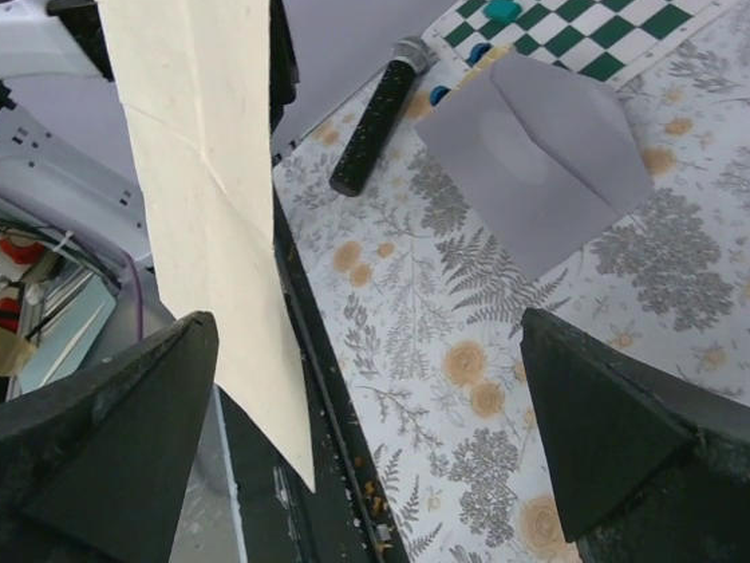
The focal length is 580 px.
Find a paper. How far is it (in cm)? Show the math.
Location: (525, 134)
Endpoints: (469, 204), (615, 96)
Size in the image = sqrt((615 - 469)^2 + (204 - 96)^2) = 182 px
Actual size: about 16.5 cm
Depth = focal length * actual size / size in the image = 580 * 16.5 / 182 = 52.6 cm
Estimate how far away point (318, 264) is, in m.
0.687
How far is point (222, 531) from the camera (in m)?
0.561
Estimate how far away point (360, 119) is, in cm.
72.5
